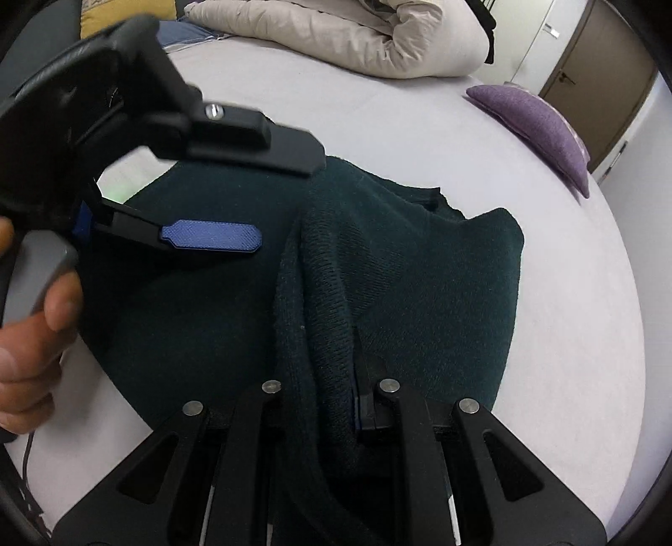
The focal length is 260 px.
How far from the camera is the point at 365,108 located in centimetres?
33.2

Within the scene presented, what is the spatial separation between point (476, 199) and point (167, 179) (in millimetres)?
344

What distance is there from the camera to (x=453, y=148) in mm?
327

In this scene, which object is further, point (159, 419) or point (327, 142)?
point (327, 142)

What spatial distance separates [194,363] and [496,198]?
38.2 centimetres

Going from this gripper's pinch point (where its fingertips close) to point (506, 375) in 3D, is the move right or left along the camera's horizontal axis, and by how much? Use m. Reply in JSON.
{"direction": "right", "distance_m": 0.156}

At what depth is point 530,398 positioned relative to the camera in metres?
0.173

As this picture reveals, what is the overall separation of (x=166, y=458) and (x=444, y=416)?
85 millimetres

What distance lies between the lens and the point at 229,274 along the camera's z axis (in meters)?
0.164

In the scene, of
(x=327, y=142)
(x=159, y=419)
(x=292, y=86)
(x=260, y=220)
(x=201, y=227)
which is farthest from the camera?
(x=292, y=86)

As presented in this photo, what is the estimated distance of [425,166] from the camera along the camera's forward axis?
28.6cm

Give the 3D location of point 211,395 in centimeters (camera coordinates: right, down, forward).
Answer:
(-6.5, 6.5, 12.3)

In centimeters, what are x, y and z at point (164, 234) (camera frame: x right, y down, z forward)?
(-9.7, -2.6, 13.0)

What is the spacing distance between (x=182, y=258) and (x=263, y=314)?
0.071 m

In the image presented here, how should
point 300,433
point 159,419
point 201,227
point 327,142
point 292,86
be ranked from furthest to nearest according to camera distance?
point 292,86 > point 327,142 > point 201,227 > point 159,419 > point 300,433

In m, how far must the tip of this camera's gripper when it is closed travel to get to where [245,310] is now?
0.062

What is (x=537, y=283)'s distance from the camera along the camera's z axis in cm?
23.8

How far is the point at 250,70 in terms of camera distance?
35.9 centimetres

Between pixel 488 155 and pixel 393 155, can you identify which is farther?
pixel 488 155

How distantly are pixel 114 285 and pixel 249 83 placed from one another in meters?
0.378

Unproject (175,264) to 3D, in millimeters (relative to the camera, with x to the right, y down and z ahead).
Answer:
(-105, -10, 157)

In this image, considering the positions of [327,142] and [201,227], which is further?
[327,142]

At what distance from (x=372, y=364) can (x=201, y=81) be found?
20.01 inches

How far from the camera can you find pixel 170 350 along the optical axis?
0.433ft

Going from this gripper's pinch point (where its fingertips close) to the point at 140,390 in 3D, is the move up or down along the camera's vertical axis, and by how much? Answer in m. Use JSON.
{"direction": "down", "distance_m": 0.031}

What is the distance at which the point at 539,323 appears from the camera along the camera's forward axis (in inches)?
8.40

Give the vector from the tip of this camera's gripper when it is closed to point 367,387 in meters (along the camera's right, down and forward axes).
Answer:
(0.012, 0.000, -0.048)
